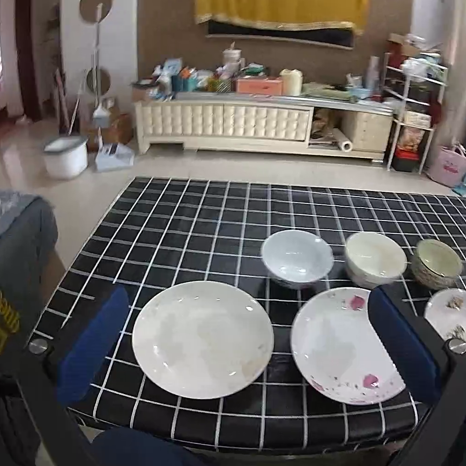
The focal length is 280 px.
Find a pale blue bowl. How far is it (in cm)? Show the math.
Pixel: (297, 257)
Edges: (284, 230), (311, 284)
Apparent span = sqrt((311 - 284)^2 + (284 - 230)^2) = 60 px
Actual span: about 10.1 cm
Depth = focal length * actual span / apparent span = 280 * 10.1 / 60 = 47.1 cm
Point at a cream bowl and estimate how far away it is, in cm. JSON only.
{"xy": [374, 259], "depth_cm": 46.6}
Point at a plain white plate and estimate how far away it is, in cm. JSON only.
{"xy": [203, 337], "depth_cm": 33.3}
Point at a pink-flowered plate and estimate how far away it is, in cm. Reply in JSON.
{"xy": [339, 347], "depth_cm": 33.8}
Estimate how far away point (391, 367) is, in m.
0.299
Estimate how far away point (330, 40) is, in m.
1.680
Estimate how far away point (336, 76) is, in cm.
186.8
